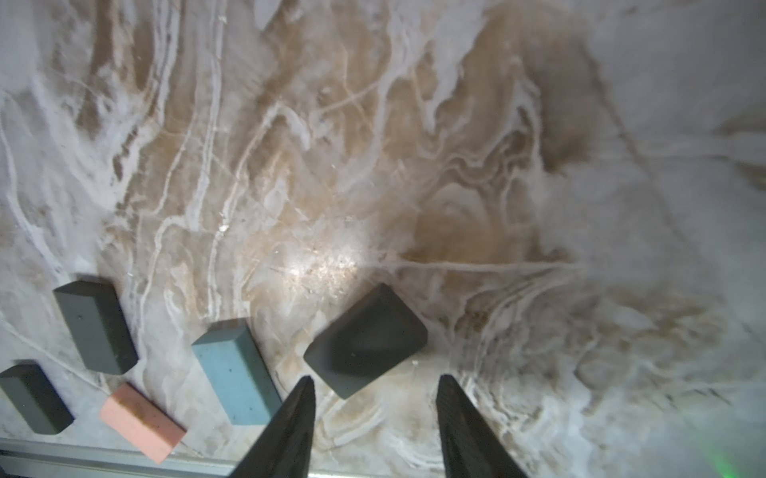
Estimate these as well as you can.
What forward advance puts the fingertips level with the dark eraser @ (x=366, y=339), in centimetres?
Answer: 1.0 cm.
